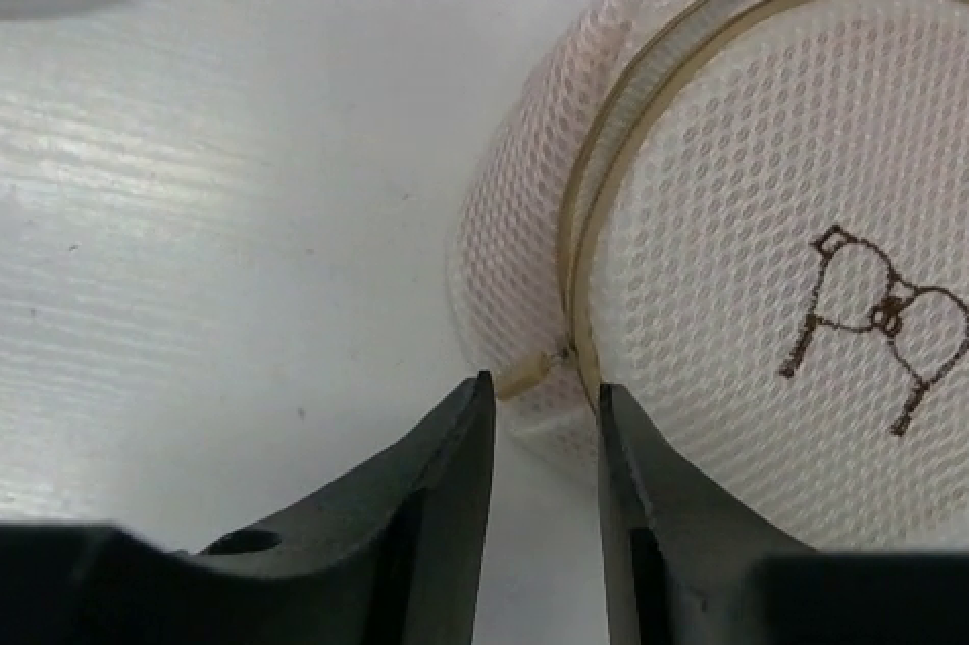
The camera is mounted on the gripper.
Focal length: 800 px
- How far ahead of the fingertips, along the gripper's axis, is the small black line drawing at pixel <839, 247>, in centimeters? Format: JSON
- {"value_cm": 5.6}
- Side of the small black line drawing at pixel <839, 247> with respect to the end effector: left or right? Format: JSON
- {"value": "right"}
